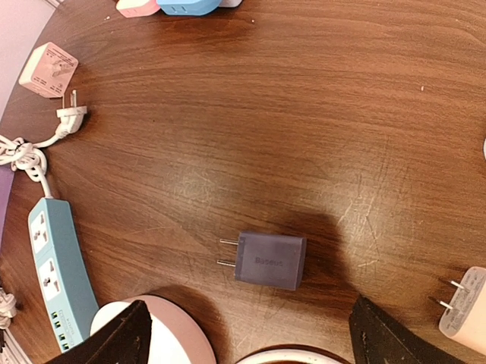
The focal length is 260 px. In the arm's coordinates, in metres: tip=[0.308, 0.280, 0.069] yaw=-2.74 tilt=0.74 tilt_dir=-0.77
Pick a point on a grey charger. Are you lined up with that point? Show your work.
Grey charger: pixel (270, 259)
Going straight down, the gripper lands at: (282, 293)
Error right in the image ≈ 0.000 m
Error up in the image ≈ 0.023 m
Image right, in the arm's axes = (cos(yaw), sin(yaw)) = (cos(-2.74), sin(-2.74)) = (-0.920, -0.391)
Image up, in the arm's axes = (-sin(yaw), cos(yaw)) = (0.391, -0.920)
Move = error right × image right + error up × image up = 0.000 × (-0.920, -0.391) + 0.023 × (0.391, -0.920) = (0.009, -0.021) m
Goal = tip + move = (0.308, 0.280) + (0.009, -0.021) = (0.317, 0.259) m
Distance to move = √(0.009² + (-0.021)²) = 0.023 m
Lined up (within 0.02 m)? 0.023 ≥ 0.02, so no
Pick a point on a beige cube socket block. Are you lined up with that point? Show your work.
Beige cube socket block: pixel (48, 72)
Going straight down, the gripper lands at: (282, 293)
Error right in the image ≈ -0.277 m
Error up in the image ≈ 0.233 m
Image right, in the arm's axes = (cos(yaw), sin(yaw)) = (cos(-2.74), sin(-2.74)) = (-0.920, -0.391)
Image up, in the arm's axes = (-sin(yaw), cos(yaw)) = (0.391, -0.920)
Move = error right × image right + error up × image up = -0.277 × (-0.920, -0.391) + 0.233 × (0.391, -0.920) = (0.346, -0.106) m
Goal = tip + move = (0.308, 0.280) + (0.346, -0.106) = (0.654, 0.174) m
Distance to move = √(0.346² + (-0.106)²) = 0.362 m
Lined up (within 0.02 m)? 0.362 ≥ 0.02, so no
